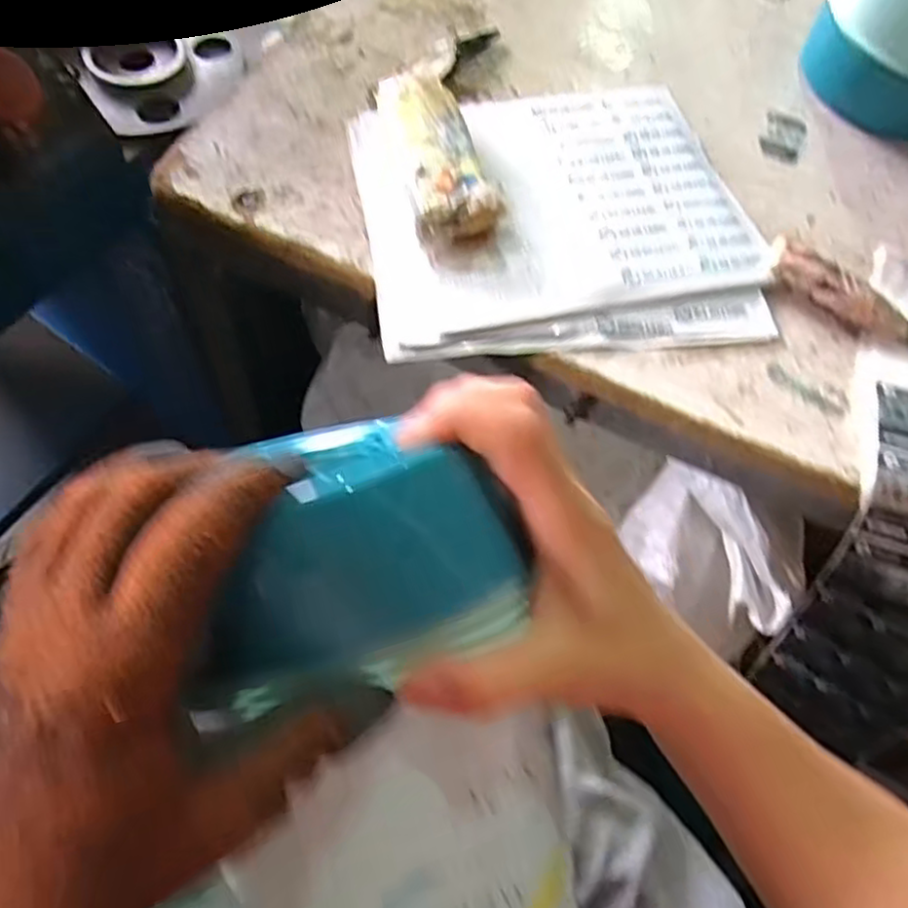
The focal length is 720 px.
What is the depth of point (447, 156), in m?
0.462
